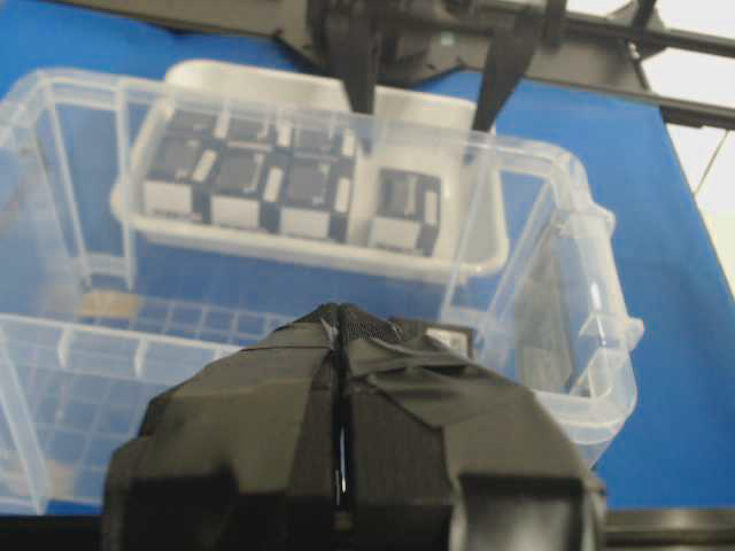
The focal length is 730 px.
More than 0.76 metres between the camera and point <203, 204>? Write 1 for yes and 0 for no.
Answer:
0
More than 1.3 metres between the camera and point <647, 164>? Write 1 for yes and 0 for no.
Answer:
0
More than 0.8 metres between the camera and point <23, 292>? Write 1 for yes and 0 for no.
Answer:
0
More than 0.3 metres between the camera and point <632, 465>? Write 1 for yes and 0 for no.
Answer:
1
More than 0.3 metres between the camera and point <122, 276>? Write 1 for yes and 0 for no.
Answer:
1
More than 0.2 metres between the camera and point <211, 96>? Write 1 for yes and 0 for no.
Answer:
1
